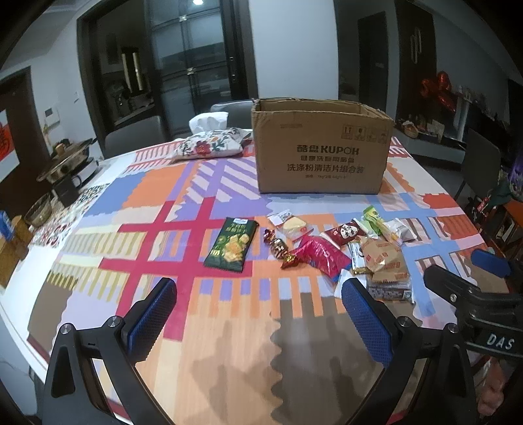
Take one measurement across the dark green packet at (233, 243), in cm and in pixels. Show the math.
True size ~ 4.8 cm
Edges: (216, 238), (248, 249)
Size in pixels = sqrt((248 - 216)**2 + (249 - 238)**2) = 34 px
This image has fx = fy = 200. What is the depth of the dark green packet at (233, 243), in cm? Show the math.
Depth = focal length * true size / size in pixels = 200 * 4.8 / 34 = 28.2 cm
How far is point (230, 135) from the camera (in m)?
0.49
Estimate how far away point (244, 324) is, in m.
0.20
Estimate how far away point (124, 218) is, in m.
0.35
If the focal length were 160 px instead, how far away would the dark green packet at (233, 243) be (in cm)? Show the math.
Depth = focal length * true size / size in pixels = 160 * 4.8 / 34 = 22.6 cm
